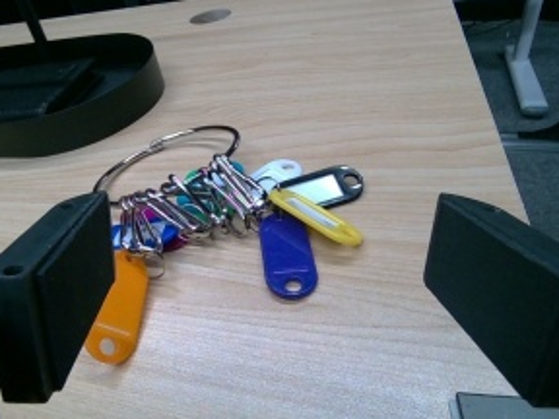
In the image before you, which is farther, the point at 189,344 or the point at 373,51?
the point at 373,51

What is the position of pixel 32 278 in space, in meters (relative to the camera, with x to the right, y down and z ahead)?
(-0.038, 0.011, 0.062)

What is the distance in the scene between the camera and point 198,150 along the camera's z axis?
0.264 m

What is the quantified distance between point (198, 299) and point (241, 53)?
0.887 ft

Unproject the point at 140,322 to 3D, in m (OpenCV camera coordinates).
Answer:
(-0.057, 0.046, 0.168)

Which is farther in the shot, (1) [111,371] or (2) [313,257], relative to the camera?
(2) [313,257]

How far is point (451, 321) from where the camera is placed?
15.8cm

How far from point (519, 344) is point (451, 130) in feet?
0.626

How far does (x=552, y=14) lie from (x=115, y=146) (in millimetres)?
2313

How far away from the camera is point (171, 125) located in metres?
0.294

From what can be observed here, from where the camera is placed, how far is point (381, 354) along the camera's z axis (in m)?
0.151

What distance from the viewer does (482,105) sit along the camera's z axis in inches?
10.30

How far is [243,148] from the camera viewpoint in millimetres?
259

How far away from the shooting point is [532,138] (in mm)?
1296

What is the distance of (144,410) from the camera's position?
0.470 ft

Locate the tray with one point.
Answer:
[18, 115]

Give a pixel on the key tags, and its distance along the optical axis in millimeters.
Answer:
(231, 222), 204 millimeters

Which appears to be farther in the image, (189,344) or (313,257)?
(313,257)

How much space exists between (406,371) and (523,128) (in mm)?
1411
